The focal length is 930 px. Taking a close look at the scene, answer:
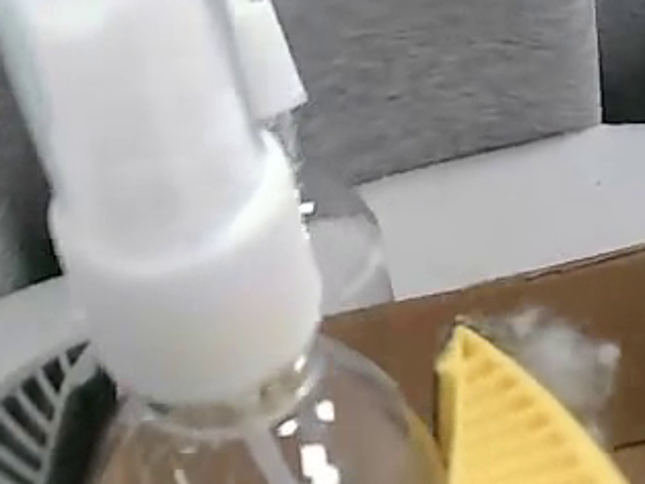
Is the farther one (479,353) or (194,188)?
(479,353)

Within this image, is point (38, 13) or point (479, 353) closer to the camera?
point (38, 13)

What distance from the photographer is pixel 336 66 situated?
0.335m

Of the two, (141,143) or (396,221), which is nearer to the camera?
(141,143)

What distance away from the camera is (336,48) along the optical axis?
33.1 centimetres

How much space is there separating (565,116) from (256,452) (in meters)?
0.309

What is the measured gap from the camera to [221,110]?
3.41 inches

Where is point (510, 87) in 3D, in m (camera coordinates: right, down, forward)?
(0.070, -0.059, 0.360)

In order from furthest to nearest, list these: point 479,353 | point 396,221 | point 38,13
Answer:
point 396,221 → point 479,353 → point 38,13

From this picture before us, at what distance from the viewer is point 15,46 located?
7.9cm

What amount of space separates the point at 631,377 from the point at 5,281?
22.6cm

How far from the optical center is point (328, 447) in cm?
10.3

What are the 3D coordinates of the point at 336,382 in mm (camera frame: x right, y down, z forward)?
(1, 16, 108)

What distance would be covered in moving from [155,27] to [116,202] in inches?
0.72

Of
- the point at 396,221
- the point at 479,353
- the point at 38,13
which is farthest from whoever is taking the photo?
the point at 396,221

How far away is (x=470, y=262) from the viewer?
333mm

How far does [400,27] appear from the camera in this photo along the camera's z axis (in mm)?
331

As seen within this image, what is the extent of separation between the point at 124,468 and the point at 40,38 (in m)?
0.050

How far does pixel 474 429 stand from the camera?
109mm

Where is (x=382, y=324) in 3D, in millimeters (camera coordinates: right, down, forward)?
(14, 20, 237)

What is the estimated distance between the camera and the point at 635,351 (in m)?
0.253

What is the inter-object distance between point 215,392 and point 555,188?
28.8 cm

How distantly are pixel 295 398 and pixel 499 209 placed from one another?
10.58 inches
